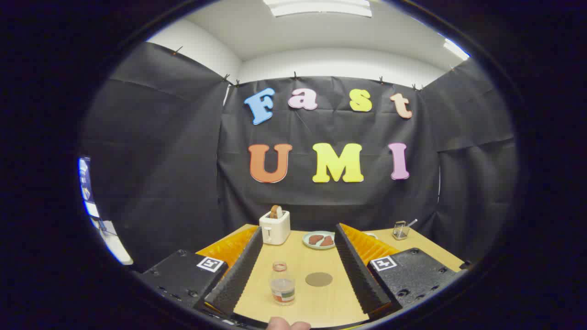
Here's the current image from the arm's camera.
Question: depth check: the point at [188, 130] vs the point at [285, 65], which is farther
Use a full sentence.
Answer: Checking the point at [188, 130] against the point at [285, 65], the farther from the camera turns out to be the point at [285, 65].

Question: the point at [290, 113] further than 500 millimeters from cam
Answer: yes

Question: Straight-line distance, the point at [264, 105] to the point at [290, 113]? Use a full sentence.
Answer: The segment joining the point at [264, 105] and the point at [290, 113] has a length of 260 millimeters.

